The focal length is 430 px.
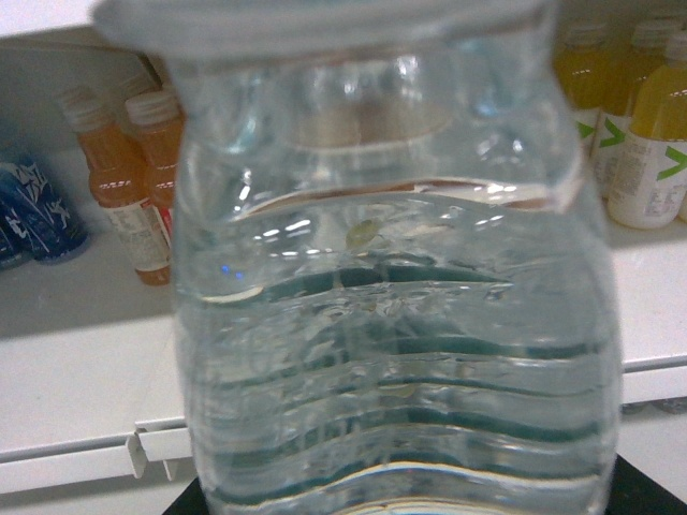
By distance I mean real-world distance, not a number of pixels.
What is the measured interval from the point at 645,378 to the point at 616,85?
307 millimetres

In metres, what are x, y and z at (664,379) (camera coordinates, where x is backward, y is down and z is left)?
(-0.324, 0.085, -0.238)

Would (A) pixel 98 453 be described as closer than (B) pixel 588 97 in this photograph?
Yes

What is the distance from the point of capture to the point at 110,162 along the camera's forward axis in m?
0.414

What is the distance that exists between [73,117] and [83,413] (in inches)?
10.43

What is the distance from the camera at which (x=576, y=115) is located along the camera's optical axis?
47.1cm

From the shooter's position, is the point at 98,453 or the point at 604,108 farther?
the point at 604,108

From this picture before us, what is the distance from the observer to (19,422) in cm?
35.8

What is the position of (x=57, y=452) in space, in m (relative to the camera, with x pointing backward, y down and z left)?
(-0.336, 0.146, 0.232)

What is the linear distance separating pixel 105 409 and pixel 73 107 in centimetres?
27.5

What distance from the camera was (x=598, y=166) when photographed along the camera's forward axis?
1.593 feet

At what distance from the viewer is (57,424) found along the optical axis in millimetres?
351

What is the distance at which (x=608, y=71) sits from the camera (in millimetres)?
446

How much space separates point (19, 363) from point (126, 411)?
0.517 feet

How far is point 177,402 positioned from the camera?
1.124 ft

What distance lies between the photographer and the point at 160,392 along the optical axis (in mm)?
356

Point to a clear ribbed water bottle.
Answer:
(396, 321)
